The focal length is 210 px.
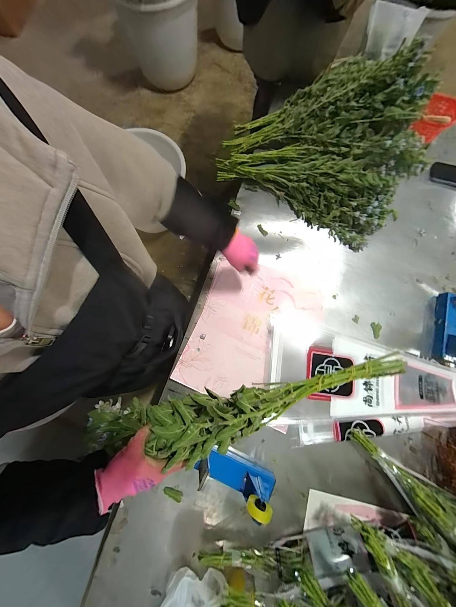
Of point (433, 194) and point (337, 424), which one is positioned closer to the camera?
point (337, 424)

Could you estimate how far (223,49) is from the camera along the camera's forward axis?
73.72 inches

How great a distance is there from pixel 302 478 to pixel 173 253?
1397 mm

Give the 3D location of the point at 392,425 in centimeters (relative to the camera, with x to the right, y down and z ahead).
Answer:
(45.2, 33.6, 58.4)

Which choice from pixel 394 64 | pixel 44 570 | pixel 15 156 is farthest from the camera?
pixel 394 64

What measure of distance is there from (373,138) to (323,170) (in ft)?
0.571

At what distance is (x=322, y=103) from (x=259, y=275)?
56.5cm

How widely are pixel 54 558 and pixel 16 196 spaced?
2.960ft

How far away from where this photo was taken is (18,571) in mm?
531

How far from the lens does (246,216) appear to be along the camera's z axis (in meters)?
0.731

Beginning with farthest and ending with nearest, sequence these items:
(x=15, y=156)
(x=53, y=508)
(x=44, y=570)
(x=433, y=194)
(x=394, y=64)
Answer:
(x=433, y=194) → (x=394, y=64) → (x=44, y=570) → (x=53, y=508) → (x=15, y=156)

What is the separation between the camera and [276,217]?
28.52 inches

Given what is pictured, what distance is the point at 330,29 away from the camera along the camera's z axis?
0.674 m

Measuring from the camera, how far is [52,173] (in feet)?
0.495

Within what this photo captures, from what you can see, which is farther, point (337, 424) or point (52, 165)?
point (337, 424)

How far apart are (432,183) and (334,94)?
47.5cm

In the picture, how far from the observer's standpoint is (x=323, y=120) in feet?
2.191

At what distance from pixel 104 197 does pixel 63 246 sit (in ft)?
0.206

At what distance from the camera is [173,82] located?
186.8 cm

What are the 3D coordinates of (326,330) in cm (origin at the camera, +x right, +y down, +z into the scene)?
(28.9, 8.1, 62.5)

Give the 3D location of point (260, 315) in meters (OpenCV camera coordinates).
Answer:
(0.099, 0.037, 0.641)

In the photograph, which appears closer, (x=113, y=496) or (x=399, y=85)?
(x=113, y=496)

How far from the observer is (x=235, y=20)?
153.1 centimetres
